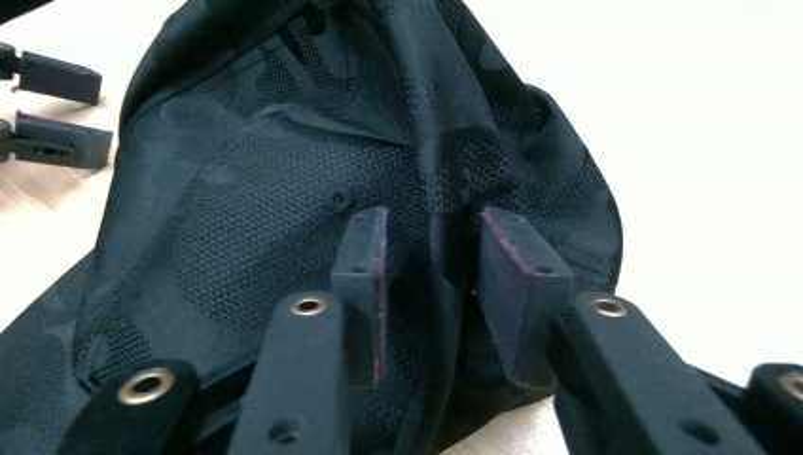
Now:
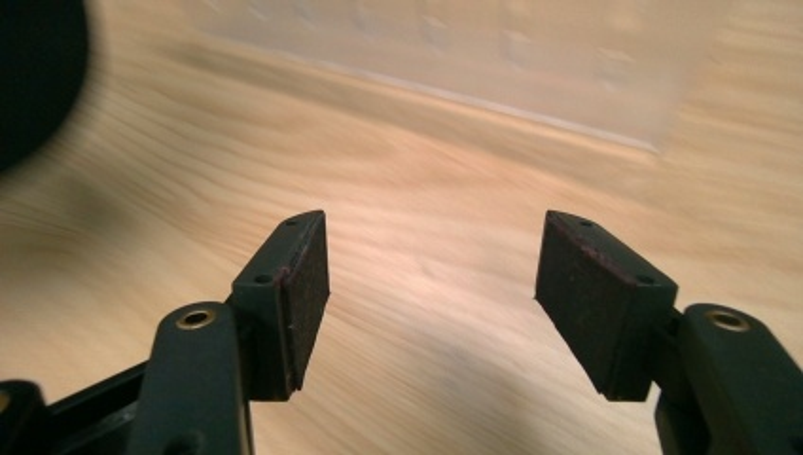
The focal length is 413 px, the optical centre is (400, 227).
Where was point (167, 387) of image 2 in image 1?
on the gripper
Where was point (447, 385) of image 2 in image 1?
out of view
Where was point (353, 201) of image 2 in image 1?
hidden
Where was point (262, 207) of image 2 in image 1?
hidden
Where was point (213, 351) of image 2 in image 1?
on the gripper
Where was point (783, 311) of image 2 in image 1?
out of view
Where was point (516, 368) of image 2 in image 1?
out of view
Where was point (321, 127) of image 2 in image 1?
hidden
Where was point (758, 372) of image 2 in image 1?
on the gripper
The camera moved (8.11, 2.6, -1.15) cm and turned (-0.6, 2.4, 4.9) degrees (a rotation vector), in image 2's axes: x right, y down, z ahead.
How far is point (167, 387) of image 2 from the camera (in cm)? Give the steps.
Match in image 1: it moves with the camera, so can't triangulate
Estimated depth ≈ 5.2 cm
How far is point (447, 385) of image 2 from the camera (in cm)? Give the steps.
Match in image 1: out of view, so can't triangulate
Estimated depth ≈ 13.9 cm
